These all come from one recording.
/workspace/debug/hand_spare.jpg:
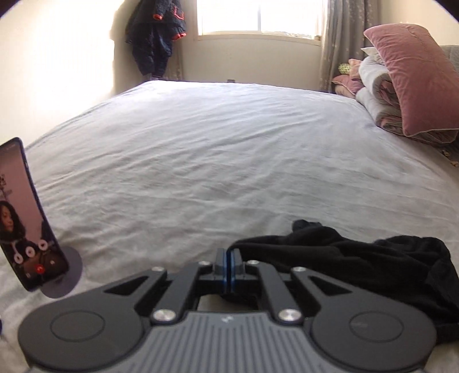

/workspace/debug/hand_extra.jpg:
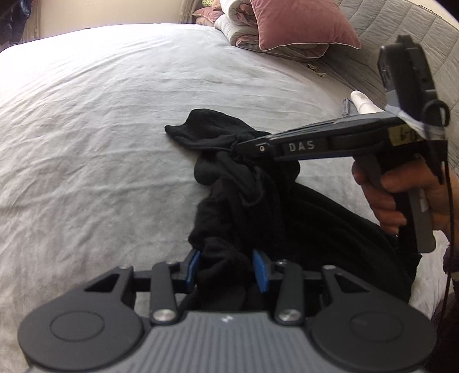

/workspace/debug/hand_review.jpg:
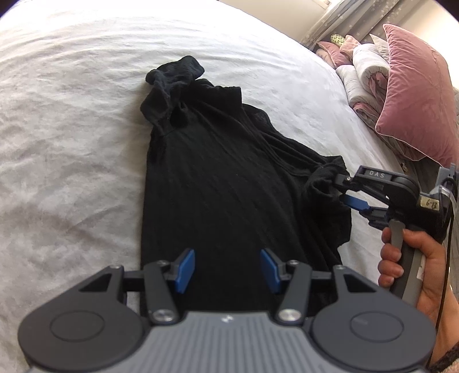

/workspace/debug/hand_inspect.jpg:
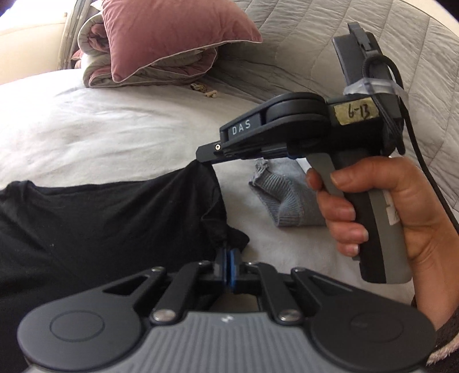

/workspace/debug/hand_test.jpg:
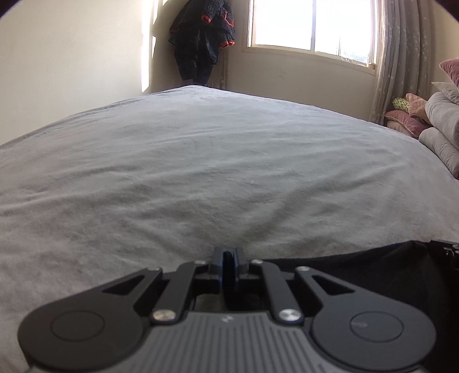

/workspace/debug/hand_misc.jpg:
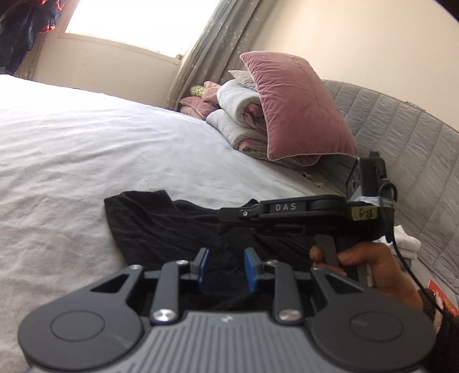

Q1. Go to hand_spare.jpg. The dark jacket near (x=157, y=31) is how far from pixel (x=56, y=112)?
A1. 129.6 centimetres

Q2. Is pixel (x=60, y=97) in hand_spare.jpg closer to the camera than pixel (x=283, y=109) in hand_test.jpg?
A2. no

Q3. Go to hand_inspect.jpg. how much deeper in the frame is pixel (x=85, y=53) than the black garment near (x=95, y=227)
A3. 31.6 centimetres

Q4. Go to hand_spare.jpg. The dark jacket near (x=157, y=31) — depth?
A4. 161.0 centimetres

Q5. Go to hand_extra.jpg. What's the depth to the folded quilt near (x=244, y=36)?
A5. 73.0 centimetres

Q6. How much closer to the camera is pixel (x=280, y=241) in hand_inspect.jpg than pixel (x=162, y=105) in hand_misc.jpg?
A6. 187.8 centimetres

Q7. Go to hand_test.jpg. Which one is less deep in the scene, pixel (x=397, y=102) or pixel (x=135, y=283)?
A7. pixel (x=135, y=283)

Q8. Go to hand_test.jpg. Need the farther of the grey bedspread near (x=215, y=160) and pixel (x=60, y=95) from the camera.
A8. pixel (x=60, y=95)

